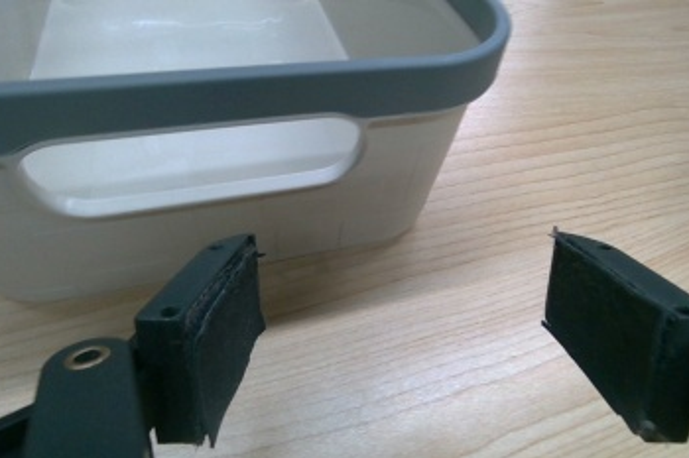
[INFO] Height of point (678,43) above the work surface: 0.0 cm
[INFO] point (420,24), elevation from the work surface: 6.0 cm
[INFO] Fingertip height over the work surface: 5.3 cm
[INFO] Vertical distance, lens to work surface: 14.4 cm
